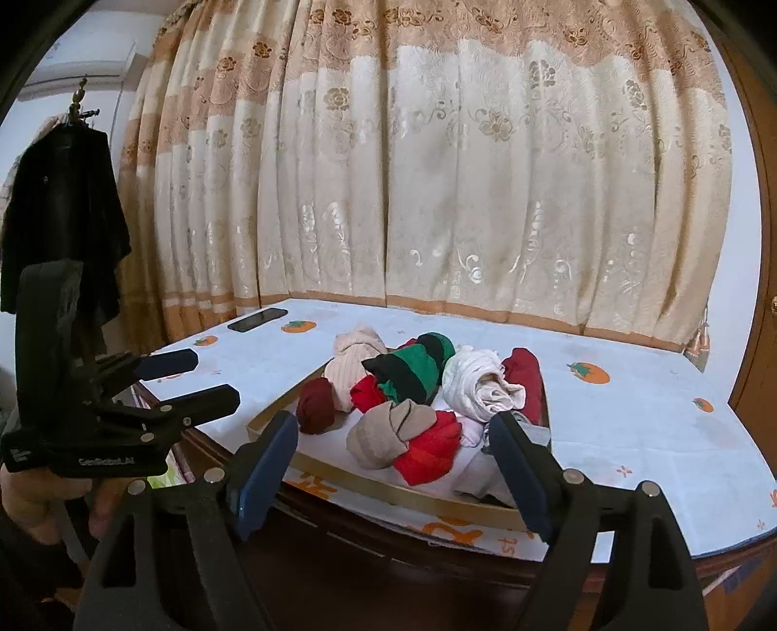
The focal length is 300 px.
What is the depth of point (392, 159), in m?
0.619
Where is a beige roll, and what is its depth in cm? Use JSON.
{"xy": [389, 432], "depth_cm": 25.5}
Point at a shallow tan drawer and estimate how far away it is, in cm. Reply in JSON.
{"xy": [428, 498], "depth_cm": 21.0}
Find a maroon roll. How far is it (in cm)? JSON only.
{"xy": [316, 406], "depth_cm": 31.4}
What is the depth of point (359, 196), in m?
0.688
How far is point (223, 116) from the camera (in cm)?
70.4
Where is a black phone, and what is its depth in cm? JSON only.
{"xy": [258, 319], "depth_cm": 71.5}
